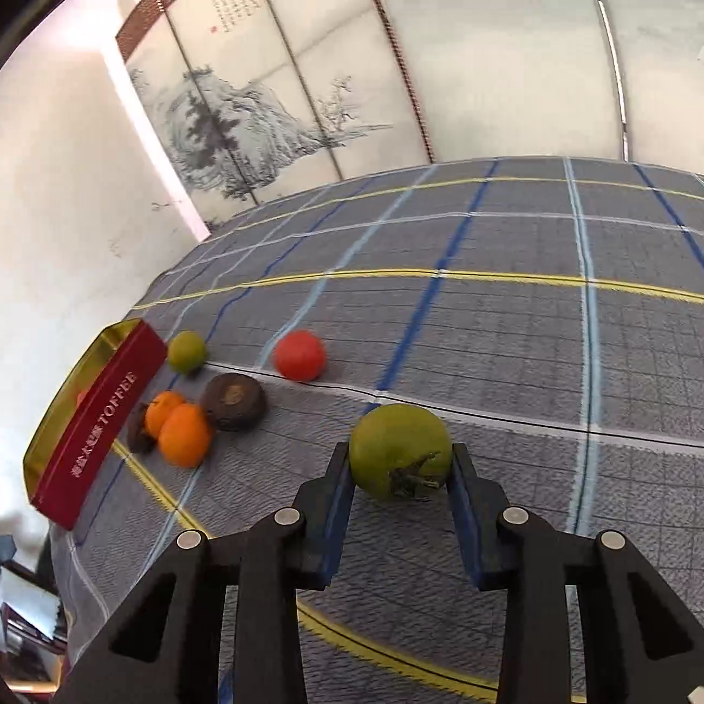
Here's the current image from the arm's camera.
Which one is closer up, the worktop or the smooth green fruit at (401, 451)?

The smooth green fruit.

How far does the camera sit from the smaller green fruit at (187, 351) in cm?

22.7 centimeters.

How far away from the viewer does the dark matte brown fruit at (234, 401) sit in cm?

17.1 centimeters.

